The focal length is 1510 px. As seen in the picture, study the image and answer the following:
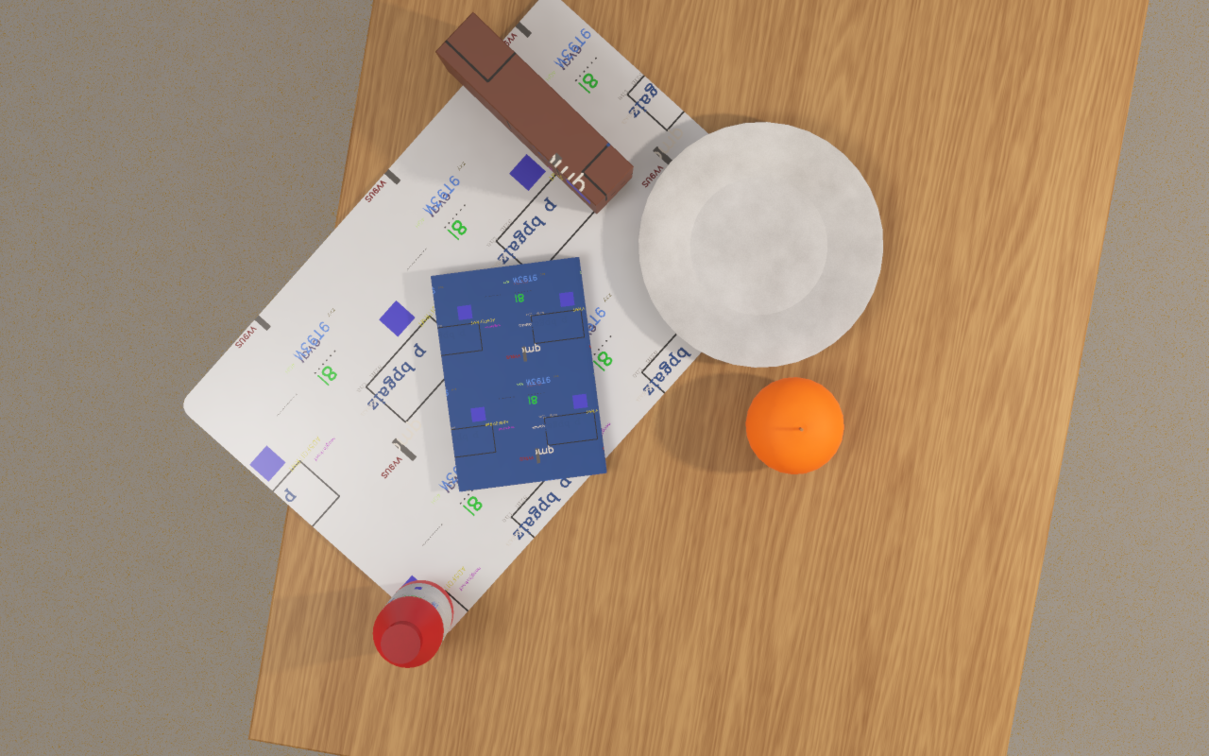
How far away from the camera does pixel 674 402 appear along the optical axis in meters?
1.254

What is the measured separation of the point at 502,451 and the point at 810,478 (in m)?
0.257

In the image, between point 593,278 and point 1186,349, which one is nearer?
point 593,278

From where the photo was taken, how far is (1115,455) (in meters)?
1.893

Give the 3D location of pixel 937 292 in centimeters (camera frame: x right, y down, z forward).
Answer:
(27.5, -7.1, 124.9)

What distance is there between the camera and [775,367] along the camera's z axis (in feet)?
4.109

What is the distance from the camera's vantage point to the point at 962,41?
1242 millimetres

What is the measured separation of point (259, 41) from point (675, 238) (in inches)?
33.93

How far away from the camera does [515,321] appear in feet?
4.049

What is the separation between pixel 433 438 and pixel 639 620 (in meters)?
0.229

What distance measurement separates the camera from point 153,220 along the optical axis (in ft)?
6.193

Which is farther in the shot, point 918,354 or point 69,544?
point 69,544

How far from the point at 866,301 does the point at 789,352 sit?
0.246 feet

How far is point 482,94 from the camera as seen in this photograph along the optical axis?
1.151 metres

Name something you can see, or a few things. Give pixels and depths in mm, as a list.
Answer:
- plate (760, 245): 1242 mm
- box (535, 112): 1151 mm

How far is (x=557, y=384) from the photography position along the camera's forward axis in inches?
48.66

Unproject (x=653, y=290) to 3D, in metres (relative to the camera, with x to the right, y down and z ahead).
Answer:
(0.040, -0.071, 1.227)
